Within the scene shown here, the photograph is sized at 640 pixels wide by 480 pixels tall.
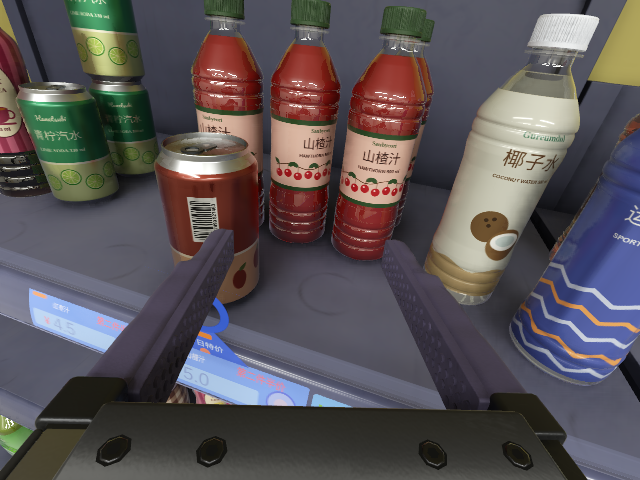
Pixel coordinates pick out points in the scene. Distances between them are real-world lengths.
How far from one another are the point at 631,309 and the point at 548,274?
0.046 metres

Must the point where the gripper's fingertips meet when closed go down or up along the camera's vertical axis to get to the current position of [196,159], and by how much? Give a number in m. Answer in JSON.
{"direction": "up", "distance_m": 0.052}

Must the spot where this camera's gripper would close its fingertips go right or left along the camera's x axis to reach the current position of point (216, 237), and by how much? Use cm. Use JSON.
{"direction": "left", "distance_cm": 4.5}

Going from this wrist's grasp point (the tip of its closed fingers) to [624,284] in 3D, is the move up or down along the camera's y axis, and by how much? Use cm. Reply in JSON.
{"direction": "down", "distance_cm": 2.1}

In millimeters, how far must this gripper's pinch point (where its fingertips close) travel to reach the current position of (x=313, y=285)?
116

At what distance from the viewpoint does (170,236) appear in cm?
21.6

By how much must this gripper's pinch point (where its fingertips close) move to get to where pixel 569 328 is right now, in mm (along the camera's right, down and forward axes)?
(169, 53, 33)

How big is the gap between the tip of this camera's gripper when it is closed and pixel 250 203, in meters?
0.069

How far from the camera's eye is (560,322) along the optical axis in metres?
0.204

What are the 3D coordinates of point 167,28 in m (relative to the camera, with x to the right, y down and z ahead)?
(-0.266, -0.368, 0.536)

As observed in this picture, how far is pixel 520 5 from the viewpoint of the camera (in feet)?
1.275

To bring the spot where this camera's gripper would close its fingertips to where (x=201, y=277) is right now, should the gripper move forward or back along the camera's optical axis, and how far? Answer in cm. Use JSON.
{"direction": "back", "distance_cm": 5.1}

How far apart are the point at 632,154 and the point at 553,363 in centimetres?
14.0

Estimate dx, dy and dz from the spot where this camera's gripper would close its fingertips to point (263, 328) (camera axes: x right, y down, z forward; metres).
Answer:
(-0.037, 0.062, 0.064)

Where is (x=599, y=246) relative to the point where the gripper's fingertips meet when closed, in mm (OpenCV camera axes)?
(169, -1, 12)

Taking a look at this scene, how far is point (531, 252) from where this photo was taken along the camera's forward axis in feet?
1.198

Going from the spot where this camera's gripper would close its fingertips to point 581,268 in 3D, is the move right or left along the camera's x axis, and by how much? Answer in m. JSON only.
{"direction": "right", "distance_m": 0.167}

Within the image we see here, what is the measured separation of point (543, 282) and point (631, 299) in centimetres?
4.8

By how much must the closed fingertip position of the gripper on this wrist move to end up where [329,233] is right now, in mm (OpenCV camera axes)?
(17, -12, 190)

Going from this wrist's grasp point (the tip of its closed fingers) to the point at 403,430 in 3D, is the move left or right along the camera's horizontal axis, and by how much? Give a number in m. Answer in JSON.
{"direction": "right", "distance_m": 0.021}
